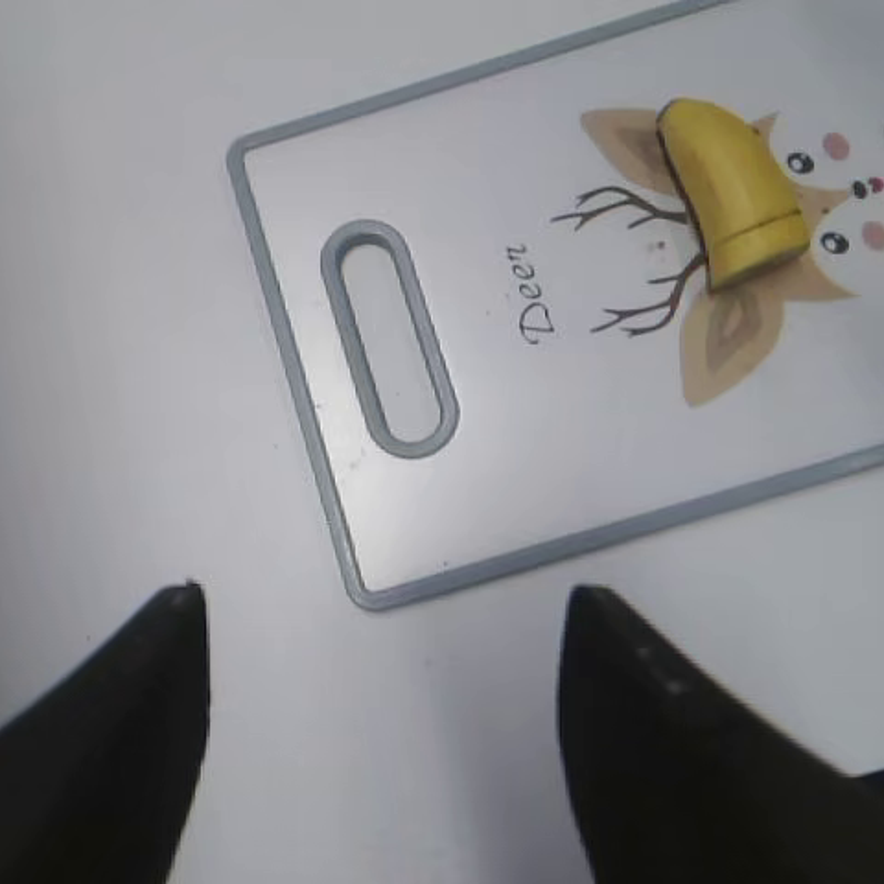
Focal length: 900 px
- Determine the axial distance between the fingertips and the board @ (612, 404).
- 9.8 in
- Relative to the gripper, how far over to the left or right is the board @ (612, 404)?
- right 3.9 in
